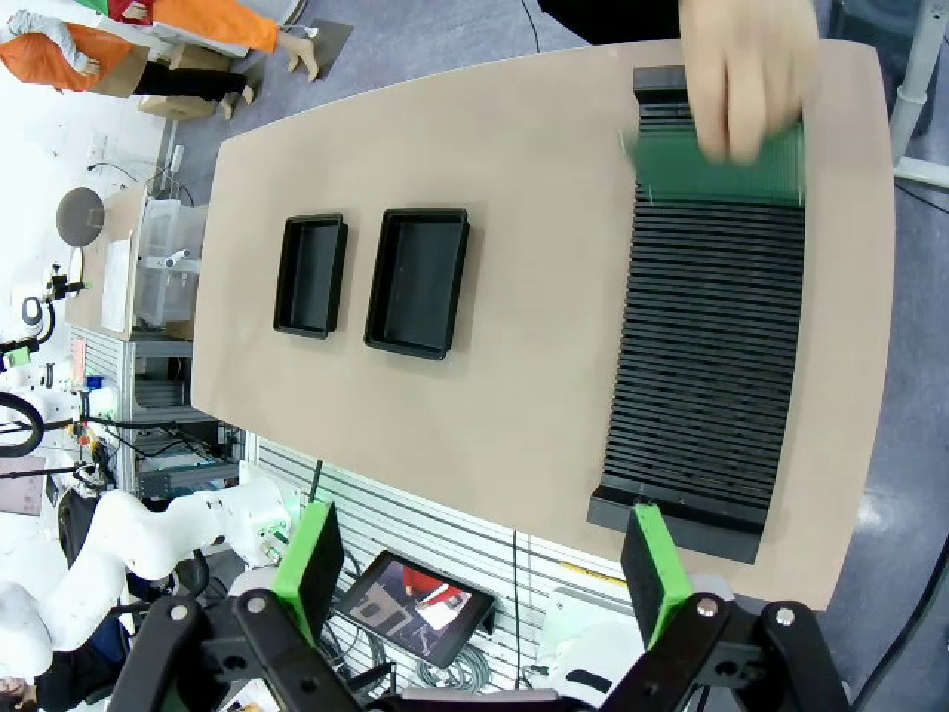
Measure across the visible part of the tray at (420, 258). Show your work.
Actual size ≈ 18.9 cm
Edges: (406, 354), (427, 210)
Size in pixels = √((427 − 406)² + (354 − 210)²) = 146 px
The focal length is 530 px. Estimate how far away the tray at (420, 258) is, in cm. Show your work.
Depth = focal length × actual size / size in pixels = 530 × 18.9 / 146 = 68.6 cm
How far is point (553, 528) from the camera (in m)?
0.59
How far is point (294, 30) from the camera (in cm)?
217.5
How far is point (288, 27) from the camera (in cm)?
216.9
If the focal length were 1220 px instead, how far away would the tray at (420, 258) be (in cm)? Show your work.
Depth = focal length × actual size / size in pixels = 1220 × 18.9 / 146 = 157.9 cm
